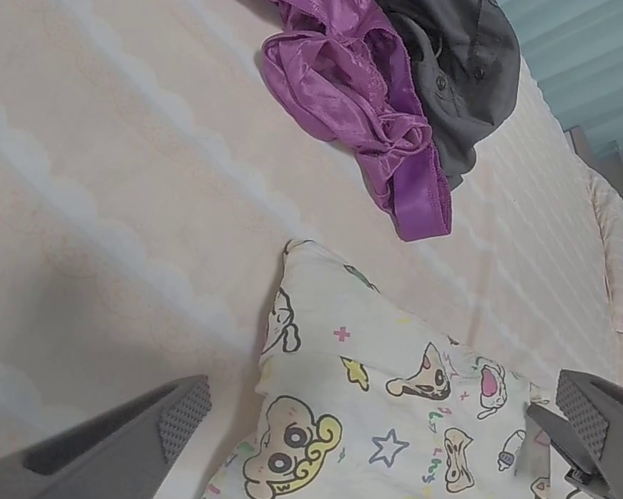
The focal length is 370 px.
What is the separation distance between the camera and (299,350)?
0.18 metres

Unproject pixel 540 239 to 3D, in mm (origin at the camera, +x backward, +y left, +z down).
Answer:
(-570, -398, -9)

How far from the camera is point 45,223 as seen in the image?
5.64 inches

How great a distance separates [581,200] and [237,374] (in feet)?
4.03

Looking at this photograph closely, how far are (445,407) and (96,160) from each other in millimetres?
242

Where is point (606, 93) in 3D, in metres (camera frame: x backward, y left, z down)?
(-1.194, -1.276, -0.662)

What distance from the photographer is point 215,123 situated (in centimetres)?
20.9

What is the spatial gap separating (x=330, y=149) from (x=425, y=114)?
0.09m

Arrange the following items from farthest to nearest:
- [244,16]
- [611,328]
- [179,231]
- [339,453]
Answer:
[611,328] → [244,16] → [179,231] → [339,453]

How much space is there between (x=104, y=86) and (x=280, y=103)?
0.382 feet

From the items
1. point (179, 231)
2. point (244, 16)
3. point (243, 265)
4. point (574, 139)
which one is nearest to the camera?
point (179, 231)

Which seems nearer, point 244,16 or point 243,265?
point 243,265

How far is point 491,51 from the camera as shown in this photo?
27.6 cm

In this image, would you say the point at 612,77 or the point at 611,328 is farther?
the point at 612,77

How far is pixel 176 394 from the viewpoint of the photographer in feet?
0.31

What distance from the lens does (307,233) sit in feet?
0.78

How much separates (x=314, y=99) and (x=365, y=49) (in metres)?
0.07

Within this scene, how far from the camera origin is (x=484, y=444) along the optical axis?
0.24 metres

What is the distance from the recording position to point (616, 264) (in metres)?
0.94

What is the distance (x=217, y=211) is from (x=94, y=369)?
97 millimetres

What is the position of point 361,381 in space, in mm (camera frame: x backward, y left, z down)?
(-187, -24, 69)

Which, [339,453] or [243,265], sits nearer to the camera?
[339,453]

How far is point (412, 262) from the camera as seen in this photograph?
0.996ft
